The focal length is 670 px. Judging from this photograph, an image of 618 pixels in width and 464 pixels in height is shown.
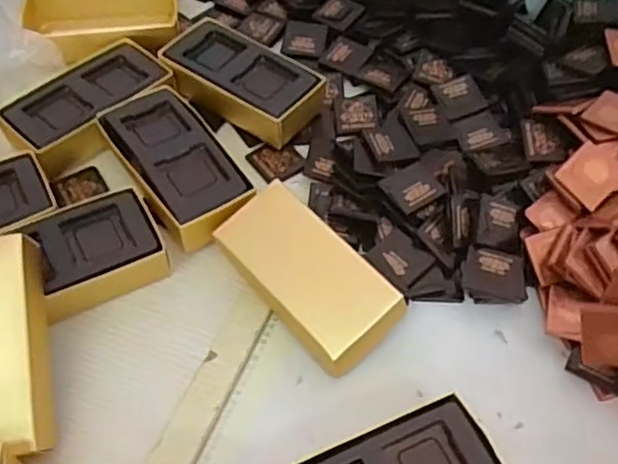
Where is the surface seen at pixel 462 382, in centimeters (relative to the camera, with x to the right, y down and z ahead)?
(9.1, 8.9, 39.2)

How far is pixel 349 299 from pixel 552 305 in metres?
0.14

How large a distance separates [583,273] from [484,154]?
0.371 ft

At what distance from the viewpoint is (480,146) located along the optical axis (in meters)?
0.49

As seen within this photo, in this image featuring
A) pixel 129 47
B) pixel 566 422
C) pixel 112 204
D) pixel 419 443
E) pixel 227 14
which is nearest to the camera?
pixel 419 443

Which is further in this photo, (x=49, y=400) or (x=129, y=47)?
(x=129, y=47)

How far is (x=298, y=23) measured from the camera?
1.839ft

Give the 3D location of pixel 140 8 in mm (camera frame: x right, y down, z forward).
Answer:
(-140, -186, 557)

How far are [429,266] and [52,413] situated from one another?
23.8cm

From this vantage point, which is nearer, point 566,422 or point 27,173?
point 566,422

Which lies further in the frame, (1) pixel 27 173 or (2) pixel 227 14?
(2) pixel 227 14

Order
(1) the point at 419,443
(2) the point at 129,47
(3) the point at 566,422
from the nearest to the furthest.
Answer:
(1) the point at 419,443, (3) the point at 566,422, (2) the point at 129,47

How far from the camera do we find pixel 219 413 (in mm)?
373

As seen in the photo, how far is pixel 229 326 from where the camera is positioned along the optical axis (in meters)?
0.41

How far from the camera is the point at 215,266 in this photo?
1.408ft

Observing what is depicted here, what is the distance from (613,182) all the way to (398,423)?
21.9cm

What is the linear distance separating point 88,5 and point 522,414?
1.491 ft

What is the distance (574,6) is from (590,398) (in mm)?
311

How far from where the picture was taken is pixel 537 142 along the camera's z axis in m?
0.48

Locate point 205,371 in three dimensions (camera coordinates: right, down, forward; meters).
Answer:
(-0.060, 0.081, 0.387)

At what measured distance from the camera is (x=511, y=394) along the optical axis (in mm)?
387

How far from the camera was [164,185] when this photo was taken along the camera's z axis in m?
0.42

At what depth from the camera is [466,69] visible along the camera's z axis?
52.2 centimetres
